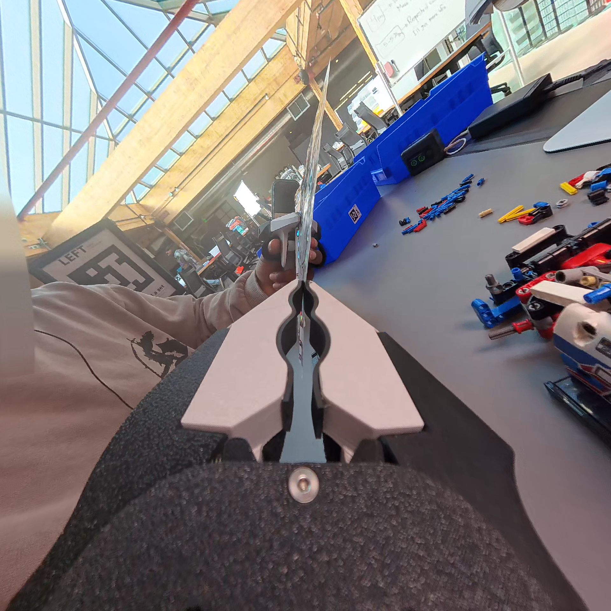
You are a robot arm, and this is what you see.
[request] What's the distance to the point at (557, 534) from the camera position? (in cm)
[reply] 10.1cm
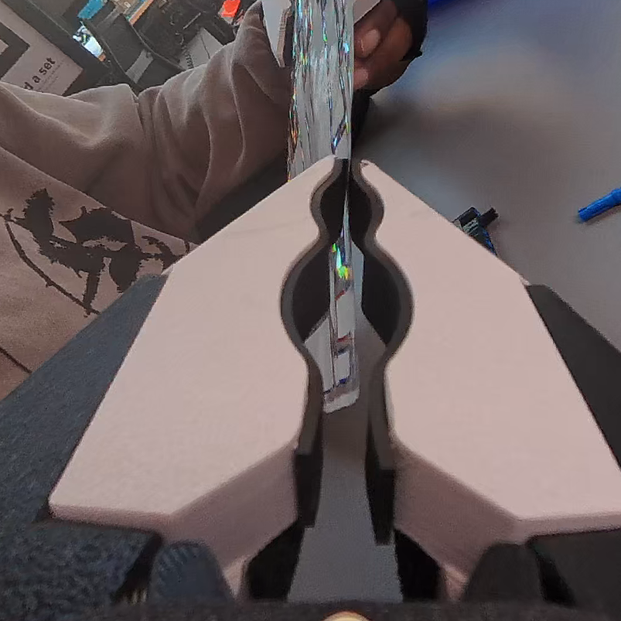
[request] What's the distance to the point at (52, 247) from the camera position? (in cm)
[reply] 41.2cm
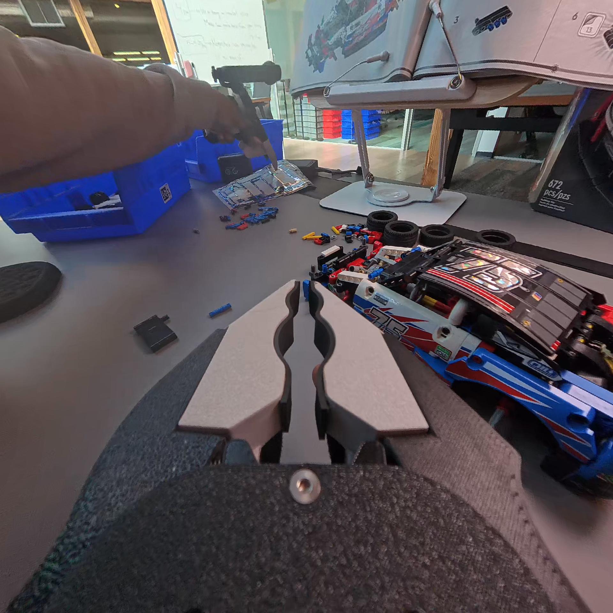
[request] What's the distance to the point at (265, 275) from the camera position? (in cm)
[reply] 32.4cm
